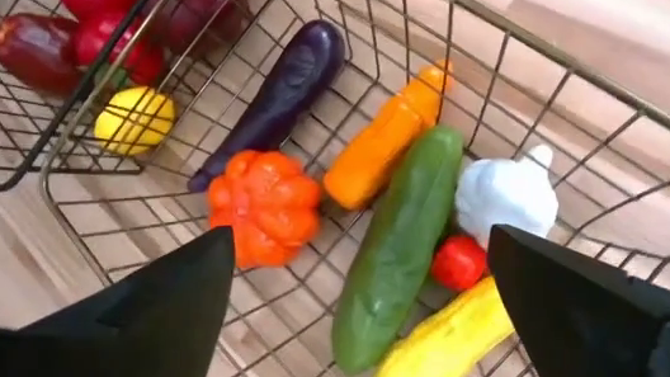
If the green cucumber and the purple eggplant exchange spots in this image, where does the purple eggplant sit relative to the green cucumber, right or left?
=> right
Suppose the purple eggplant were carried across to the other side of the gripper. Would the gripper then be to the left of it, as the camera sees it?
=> yes
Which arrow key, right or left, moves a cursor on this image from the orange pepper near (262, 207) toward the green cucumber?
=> right
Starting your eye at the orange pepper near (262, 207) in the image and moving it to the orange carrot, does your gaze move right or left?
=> right
